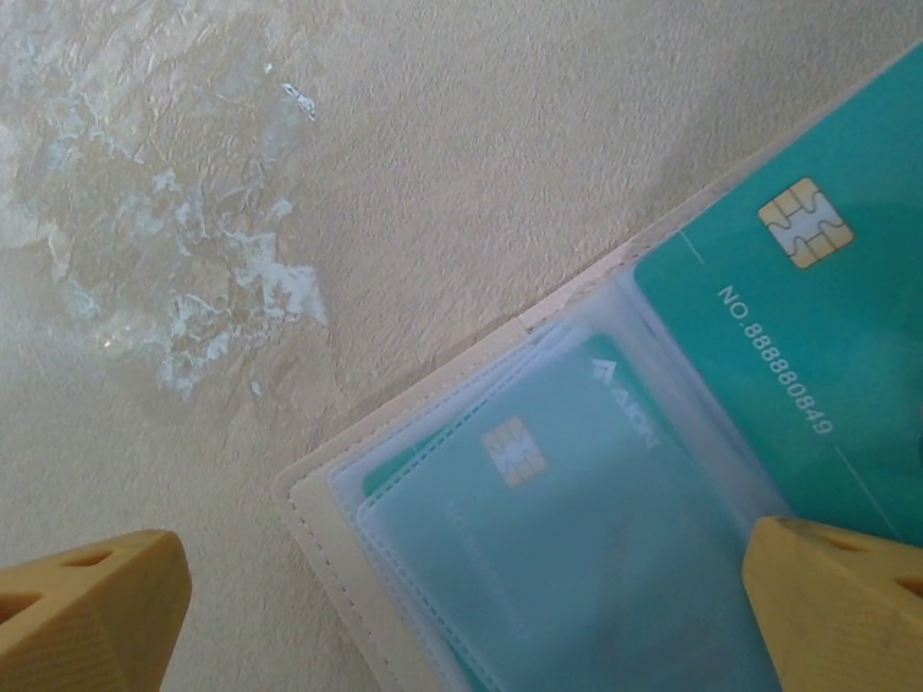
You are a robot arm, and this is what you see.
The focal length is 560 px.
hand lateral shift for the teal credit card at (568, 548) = 19 mm to the right.
